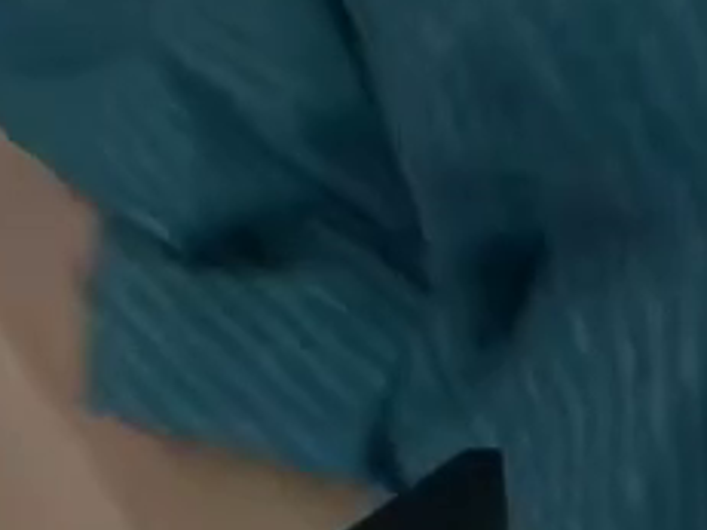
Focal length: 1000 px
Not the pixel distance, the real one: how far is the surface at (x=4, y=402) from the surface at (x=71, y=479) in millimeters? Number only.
35
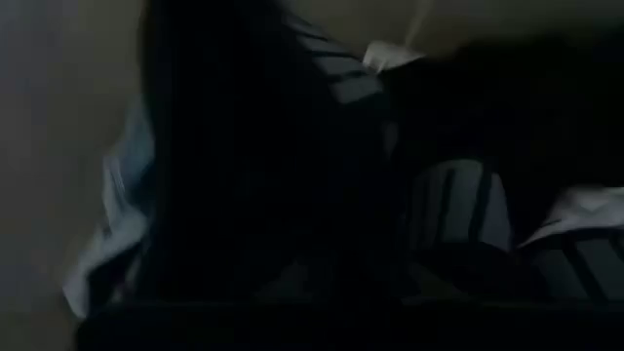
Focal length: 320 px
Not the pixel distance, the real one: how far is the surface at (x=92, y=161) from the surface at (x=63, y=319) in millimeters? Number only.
96
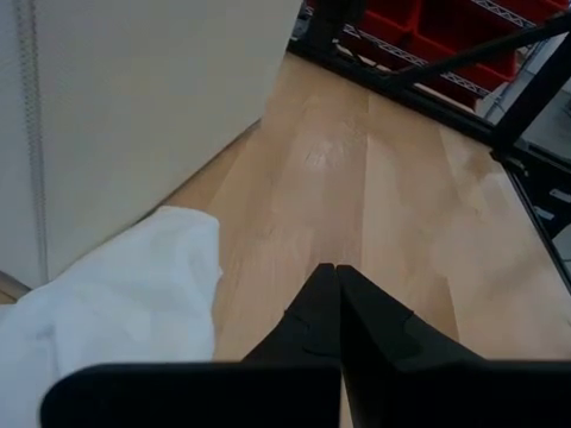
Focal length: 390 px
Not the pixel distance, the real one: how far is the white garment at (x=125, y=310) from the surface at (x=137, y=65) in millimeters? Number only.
114
